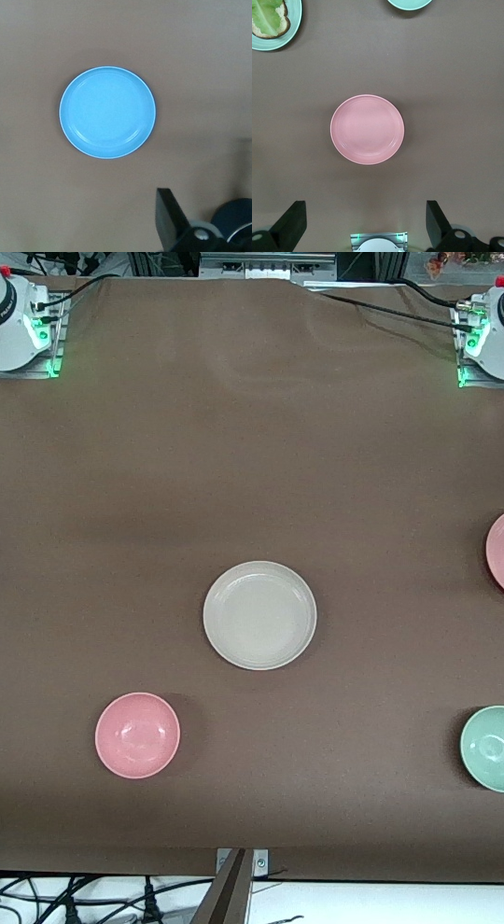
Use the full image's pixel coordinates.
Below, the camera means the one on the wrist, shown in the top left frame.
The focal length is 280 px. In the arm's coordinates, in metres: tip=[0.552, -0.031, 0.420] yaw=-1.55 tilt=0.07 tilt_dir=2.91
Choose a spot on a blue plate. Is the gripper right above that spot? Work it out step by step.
Blue plate: pixel (108, 111)
Spot straight below the gripper: (92, 85)
Offset right in the image ≈ 0.032 m
Offset up in the image ≈ -0.058 m
Image right, in the arm's axes = (cos(yaw), sin(yaw)) = (cos(-1.55), sin(-1.55)) = (0.021, -1.000)
Image up, in the arm's axes = (-sin(yaw), cos(yaw)) = (1.000, 0.021)
Move = offset right × image right + offset up × image up = 0.032 × (0.021, -1.000) + (-0.058) × (1.000, 0.021) = (-0.057, -0.033) m
Goal = tip + move = (0.552, -0.031) + (-0.057, -0.033) = (0.495, -0.064) m
Distance to move = √((-0.057)² + (-0.033)²) = 0.066 m
Lined up (within 0.02 m)? 0.066 ≥ 0.02, so no
